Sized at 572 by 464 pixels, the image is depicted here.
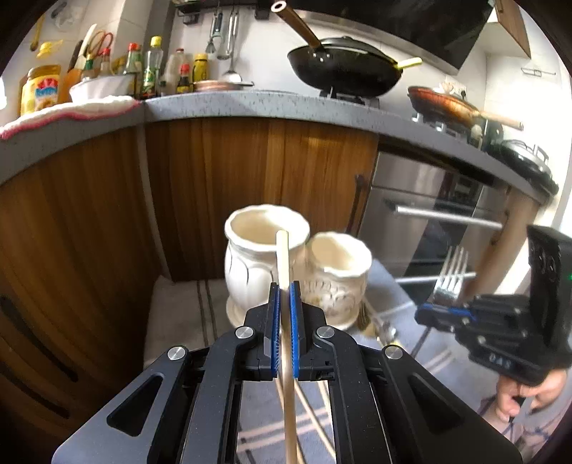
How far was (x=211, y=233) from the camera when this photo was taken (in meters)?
0.467

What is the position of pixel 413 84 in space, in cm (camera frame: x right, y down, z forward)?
(60.6, -72.3, 73.1)

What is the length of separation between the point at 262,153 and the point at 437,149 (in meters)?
0.362

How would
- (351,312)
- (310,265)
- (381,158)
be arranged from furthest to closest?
(381,158), (351,312), (310,265)

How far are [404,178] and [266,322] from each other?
1.504 feet

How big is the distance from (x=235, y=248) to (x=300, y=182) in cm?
25.7

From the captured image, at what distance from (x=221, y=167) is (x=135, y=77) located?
0.479 meters

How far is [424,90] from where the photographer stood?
0.529m

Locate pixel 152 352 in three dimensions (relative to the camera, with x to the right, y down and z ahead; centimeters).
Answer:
(-17.3, 15.1, 21.7)

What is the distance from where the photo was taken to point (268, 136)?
364mm

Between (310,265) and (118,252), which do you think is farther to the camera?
(118,252)

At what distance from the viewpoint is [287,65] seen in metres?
0.703

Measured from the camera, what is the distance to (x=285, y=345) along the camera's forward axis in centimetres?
10.8

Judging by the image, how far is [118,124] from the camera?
0.729ft

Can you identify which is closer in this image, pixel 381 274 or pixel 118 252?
pixel 118 252

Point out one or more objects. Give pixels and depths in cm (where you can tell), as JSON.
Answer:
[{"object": "wok", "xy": [343, 71], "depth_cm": 43.4}, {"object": "fork", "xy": [452, 275]}, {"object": "taller cream ceramic pot", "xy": [262, 260], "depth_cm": 19.6}, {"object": "pale wooden chopstick", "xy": [282, 257], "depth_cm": 12.5}, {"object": "counter", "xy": [250, 106], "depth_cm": 30.9}, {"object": "shorter cream pot", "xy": [338, 281], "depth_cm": 22.6}]

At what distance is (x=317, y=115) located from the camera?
0.323 m

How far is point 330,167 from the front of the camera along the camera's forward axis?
403 millimetres
